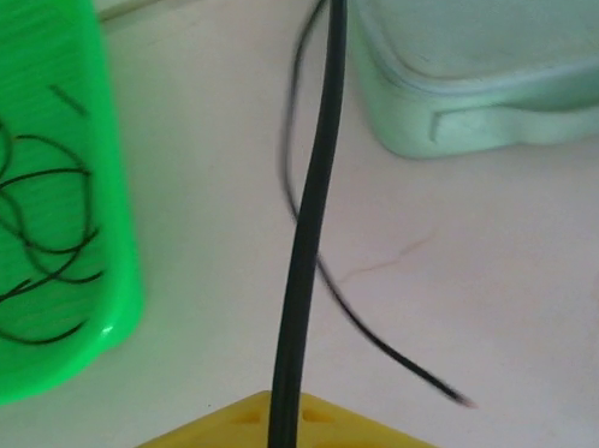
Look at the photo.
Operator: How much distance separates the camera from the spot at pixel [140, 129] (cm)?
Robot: 39.6
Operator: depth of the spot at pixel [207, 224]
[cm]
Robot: 35.5
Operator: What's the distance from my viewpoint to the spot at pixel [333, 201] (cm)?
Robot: 34.5
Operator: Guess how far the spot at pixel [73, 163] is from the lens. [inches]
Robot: 15.3
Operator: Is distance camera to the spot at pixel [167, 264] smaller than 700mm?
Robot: Yep
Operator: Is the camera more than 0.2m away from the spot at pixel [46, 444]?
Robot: Yep
